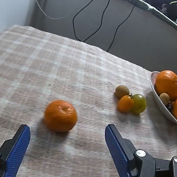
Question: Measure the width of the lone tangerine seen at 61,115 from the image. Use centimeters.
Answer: ~3.9 centimetres

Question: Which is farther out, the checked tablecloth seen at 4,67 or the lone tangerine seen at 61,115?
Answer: The checked tablecloth

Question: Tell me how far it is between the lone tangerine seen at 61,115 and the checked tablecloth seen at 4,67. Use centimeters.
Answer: ~13.7 centimetres

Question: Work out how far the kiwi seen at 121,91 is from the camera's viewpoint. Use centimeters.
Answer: ~23.2 centimetres

